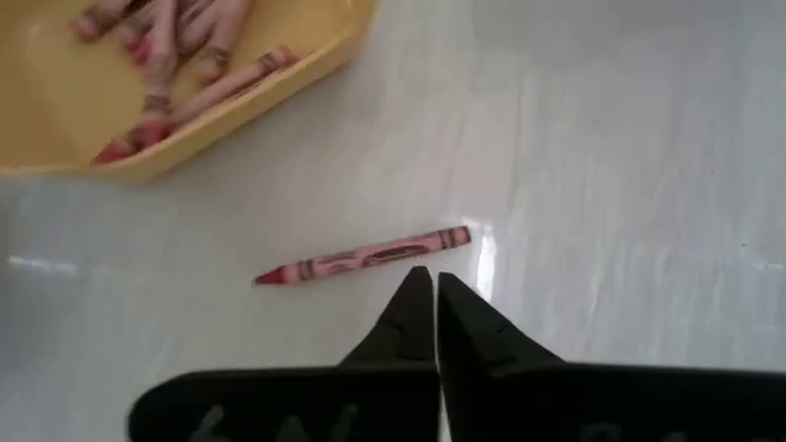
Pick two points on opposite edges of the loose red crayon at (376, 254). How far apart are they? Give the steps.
True span ≈ 9.5 cm
Endpoints: (254, 282), (469, 234)
Apparent span = √((469 − 254)² + (282 − 234)²) = 220 px
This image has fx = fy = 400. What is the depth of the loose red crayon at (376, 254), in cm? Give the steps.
Distance from the camera = focal length × true span / apparent span = 400 × 9.5 / 220 = 17.3 cm
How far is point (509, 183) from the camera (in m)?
0.18
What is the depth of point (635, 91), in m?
0.20
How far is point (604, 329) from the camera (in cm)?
18.0
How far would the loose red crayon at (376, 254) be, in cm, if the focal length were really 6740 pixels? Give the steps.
Distance from the camera = focal length × true span / apparent span = 6740 × 9.5 / 220 = 291.0 cm
